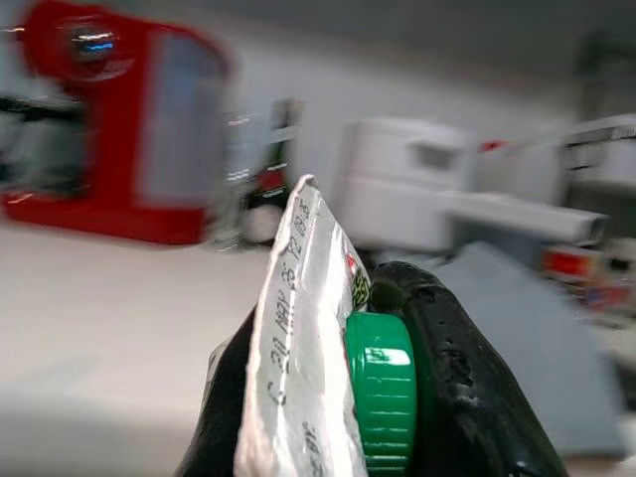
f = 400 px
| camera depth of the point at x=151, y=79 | 482 mm. |
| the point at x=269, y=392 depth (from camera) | 58 mm. |
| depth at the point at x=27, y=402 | 175 mm. |
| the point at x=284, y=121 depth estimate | 647 mm. |
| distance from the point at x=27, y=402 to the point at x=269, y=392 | 174 mm. |
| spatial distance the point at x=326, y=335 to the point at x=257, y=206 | 560 mm. |
